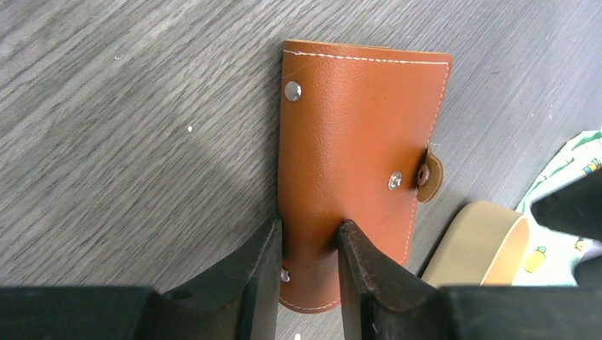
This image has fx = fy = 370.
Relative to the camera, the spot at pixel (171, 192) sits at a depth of 0.122 m.
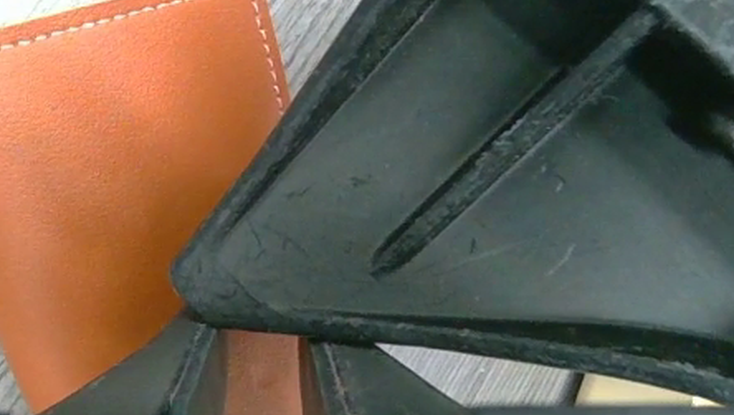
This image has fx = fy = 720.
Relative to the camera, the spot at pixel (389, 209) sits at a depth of 0.100 m.
